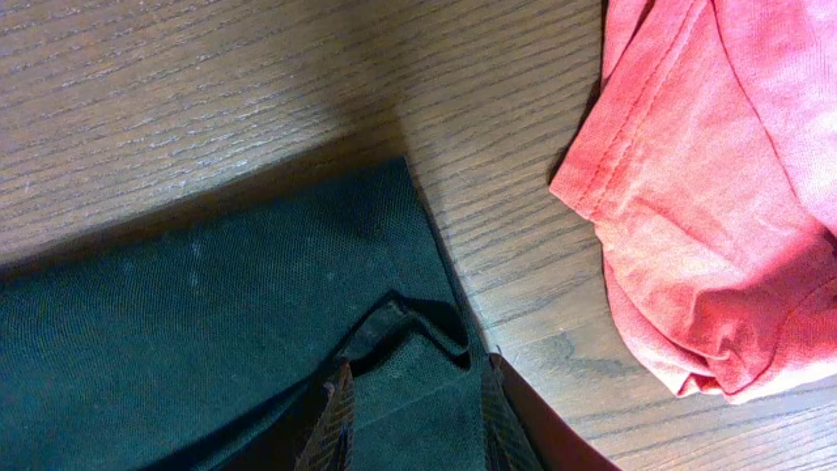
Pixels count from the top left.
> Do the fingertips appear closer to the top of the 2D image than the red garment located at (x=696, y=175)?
no
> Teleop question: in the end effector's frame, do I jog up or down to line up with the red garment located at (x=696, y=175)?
up
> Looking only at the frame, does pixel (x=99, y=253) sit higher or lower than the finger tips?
higher
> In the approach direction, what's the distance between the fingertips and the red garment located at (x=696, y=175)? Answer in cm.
8.8 centimetres
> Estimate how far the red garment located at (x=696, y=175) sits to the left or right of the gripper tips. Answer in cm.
right: 11.0 centimetres
